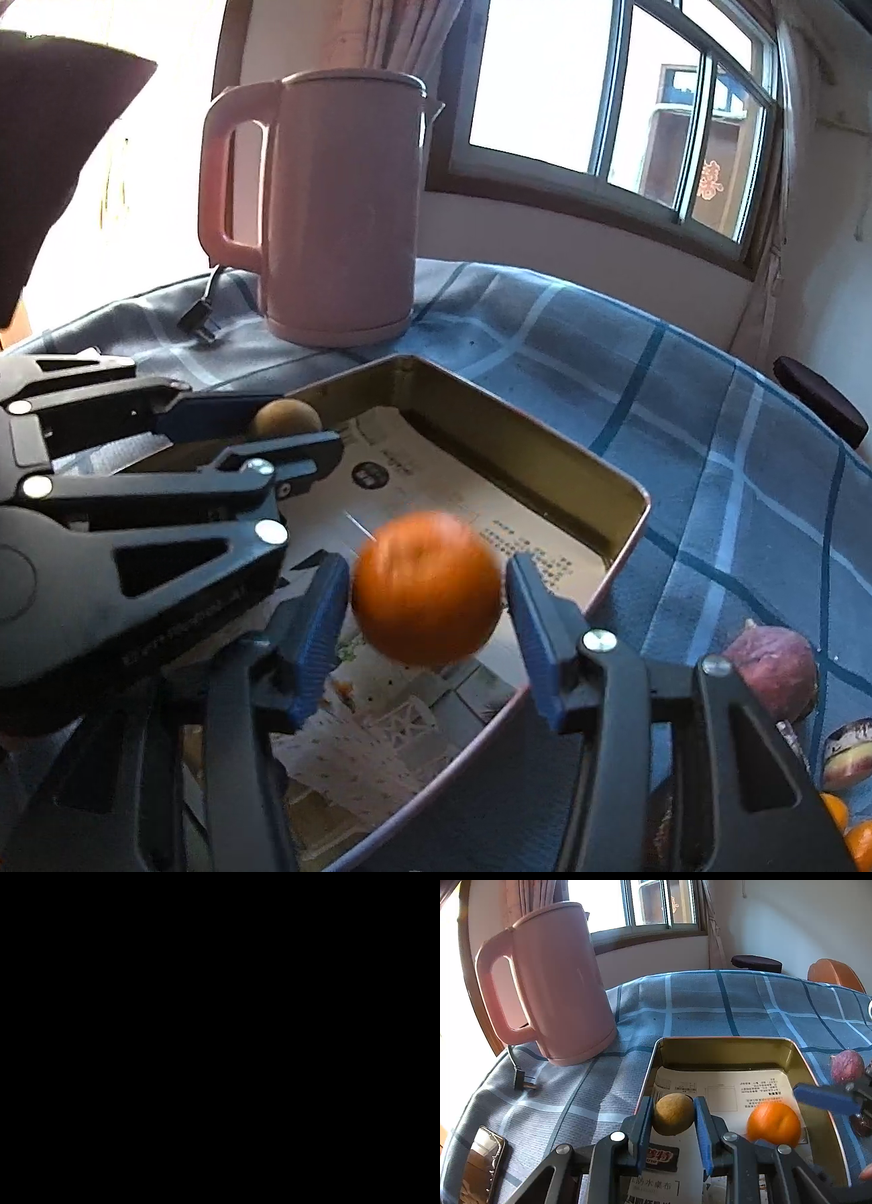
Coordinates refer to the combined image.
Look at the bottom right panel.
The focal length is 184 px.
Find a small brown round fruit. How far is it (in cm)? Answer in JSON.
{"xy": [673, 1114], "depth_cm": 10.0}
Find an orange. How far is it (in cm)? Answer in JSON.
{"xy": [774, 1124], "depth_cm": 10.3}
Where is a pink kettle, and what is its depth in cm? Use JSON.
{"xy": [551, 983], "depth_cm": 18.2}
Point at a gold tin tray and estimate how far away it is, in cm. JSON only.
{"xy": [723, 1041], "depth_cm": 18.4}
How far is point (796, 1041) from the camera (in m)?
0.232
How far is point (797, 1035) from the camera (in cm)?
24.0
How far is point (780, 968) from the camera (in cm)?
162.1
